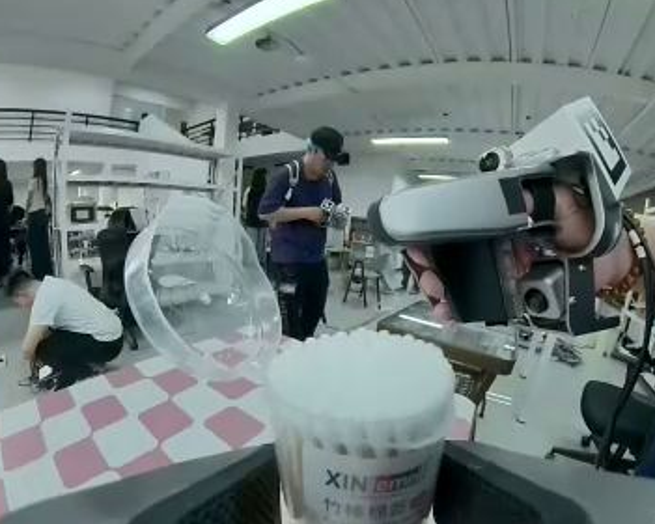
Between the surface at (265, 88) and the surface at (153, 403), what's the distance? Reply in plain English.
Around 4.32 meters.
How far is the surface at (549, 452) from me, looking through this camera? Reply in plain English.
It's roughly 1.08 meters from the lens.
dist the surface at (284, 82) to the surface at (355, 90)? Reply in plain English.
Estimated: 0.96 meters.
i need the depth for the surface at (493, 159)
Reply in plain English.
It's 0.20 meters away.
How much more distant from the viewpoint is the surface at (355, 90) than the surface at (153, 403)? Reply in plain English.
I'd say 3.00 meters.
